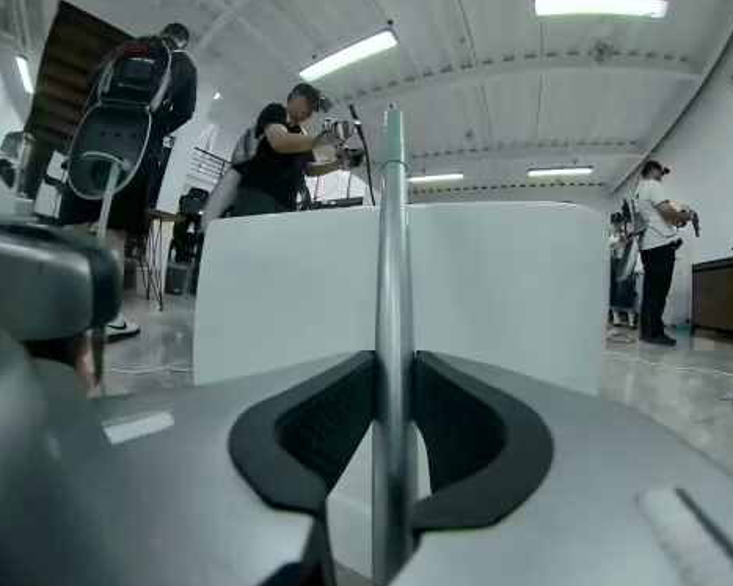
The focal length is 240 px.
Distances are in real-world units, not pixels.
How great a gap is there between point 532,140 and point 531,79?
1.373 m

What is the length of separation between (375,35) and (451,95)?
1.410 m

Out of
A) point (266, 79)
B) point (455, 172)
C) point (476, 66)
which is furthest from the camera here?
point (455, 172)

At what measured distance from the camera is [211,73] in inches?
76.36

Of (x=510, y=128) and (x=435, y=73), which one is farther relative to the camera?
(x=510, y=128)

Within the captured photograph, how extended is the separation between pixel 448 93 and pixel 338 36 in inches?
59.83

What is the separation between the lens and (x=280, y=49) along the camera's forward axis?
1.797 metres

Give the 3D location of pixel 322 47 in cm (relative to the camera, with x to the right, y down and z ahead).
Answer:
(-60.0, -261.4, 176.3)

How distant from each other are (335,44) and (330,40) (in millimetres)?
78

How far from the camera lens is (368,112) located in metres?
2.763

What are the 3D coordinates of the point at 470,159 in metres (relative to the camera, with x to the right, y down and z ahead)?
(1.816, -2.341, 3.490)

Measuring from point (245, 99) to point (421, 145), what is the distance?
2953 mm

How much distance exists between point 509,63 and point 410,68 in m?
1.123

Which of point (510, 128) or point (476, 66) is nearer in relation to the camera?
point (476, 66)

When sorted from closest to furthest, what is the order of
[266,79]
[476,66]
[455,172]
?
[476,66], [266,79], [455,172]

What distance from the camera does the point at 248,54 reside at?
1861mm

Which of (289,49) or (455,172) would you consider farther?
(455,172)

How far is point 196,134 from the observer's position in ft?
7.099

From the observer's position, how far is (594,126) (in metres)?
1.898

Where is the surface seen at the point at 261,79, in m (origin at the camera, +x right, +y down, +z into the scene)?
(-1.548, -2.752, 2.311)

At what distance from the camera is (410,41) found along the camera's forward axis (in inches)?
60.69

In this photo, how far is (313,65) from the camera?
174.8cm

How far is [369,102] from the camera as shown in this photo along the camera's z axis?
245.9cm
